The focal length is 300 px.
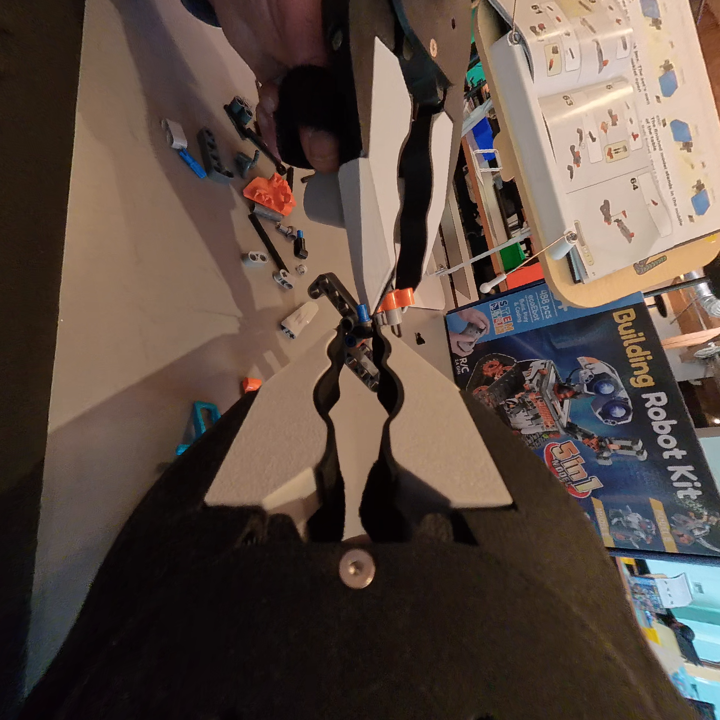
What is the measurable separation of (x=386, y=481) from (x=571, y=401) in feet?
0.872

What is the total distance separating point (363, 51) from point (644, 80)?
0.415 m

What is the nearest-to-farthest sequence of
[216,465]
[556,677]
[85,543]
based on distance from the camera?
[556,677], [216,465], [85,543]

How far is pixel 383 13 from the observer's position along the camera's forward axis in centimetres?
11.1

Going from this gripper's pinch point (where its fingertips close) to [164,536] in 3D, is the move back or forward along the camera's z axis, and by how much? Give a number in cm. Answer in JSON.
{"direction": "back", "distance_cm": 9.5}

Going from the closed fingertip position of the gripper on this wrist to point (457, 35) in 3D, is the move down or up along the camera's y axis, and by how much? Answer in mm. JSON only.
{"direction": "up", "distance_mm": 138}

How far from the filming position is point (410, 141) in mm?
151

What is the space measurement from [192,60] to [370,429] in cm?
29.8

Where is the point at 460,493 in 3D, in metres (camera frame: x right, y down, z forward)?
(0.022, 0.029, 0.065)

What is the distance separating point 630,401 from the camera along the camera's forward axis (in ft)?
1.071

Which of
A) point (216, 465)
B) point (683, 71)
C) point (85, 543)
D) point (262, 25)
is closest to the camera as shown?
point (216, 465)

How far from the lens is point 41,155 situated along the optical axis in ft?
0.383

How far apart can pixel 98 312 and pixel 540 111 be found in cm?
38.4

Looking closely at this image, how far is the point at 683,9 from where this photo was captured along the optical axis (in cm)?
33.8

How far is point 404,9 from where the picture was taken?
113mm

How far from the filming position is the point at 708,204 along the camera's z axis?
336 millimetres

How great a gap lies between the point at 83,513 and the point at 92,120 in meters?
0.181

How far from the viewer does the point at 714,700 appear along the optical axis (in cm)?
367.7

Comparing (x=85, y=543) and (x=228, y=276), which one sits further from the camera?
(x=228, y=276)

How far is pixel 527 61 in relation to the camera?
0.281 meters

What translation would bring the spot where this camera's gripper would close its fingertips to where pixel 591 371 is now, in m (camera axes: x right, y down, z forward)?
(0.269, 0.028, 0.199)

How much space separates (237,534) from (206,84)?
0.936ft

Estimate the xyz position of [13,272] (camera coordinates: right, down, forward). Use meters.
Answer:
(-0.117, -0.030, 0.102)

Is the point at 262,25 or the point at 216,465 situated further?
the point at 262,25

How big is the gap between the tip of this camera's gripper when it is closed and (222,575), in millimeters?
117

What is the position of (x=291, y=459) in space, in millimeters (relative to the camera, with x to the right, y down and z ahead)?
(-16, 24, 72)

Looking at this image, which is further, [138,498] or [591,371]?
[591,371]
